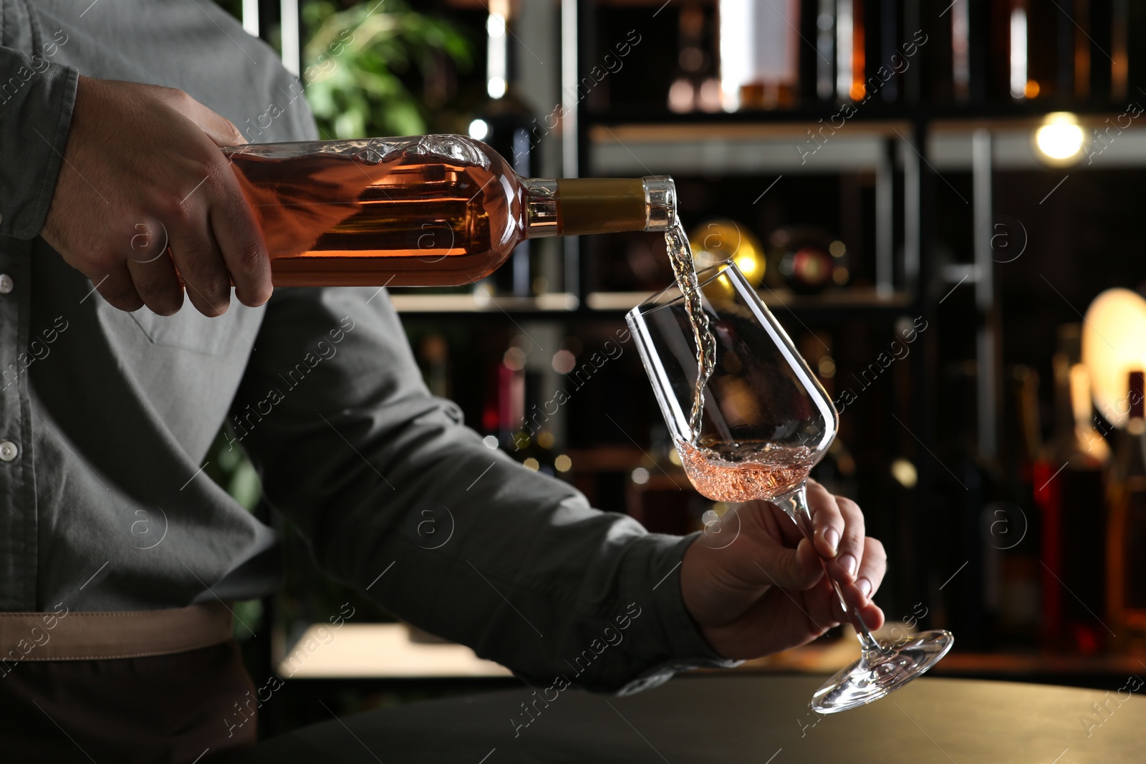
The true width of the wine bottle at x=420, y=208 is 2.9 inches.
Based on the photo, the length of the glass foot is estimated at 3.3 inches.
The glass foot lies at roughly 34.0 inches from the camera.
